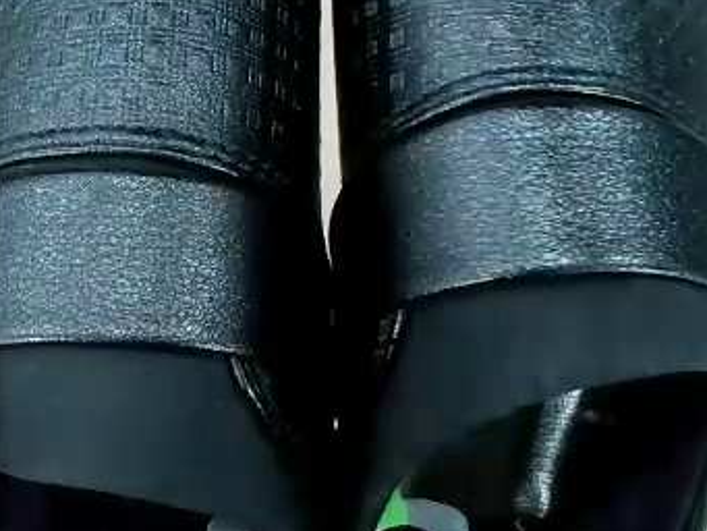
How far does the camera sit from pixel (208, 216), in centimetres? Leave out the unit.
9.8

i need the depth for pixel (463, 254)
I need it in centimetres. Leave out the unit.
10.0

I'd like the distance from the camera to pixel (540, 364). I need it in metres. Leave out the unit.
0.095

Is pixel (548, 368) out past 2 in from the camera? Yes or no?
Yes

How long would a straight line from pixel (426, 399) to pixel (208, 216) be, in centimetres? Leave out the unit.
3.8

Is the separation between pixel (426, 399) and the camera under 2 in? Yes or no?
No

